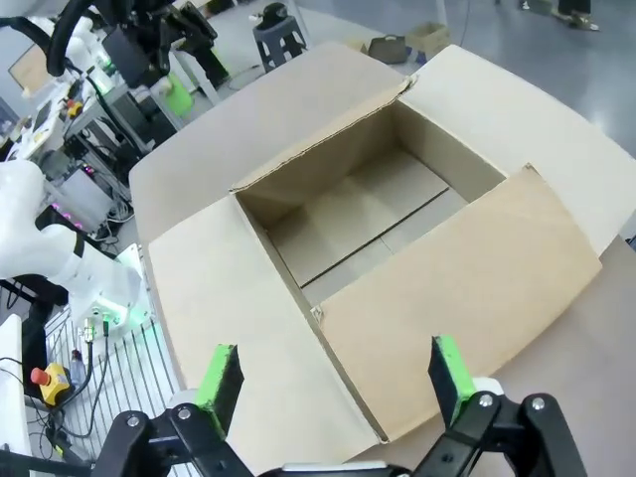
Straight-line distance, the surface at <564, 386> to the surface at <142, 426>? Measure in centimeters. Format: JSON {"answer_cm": 35.6}
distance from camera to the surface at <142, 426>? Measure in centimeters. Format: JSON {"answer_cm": 8.7}
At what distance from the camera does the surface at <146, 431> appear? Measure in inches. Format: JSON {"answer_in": 3.5}
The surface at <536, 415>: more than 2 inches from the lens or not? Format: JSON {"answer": true}
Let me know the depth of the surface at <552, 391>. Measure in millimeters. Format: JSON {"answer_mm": 277}
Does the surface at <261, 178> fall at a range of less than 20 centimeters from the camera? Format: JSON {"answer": false}
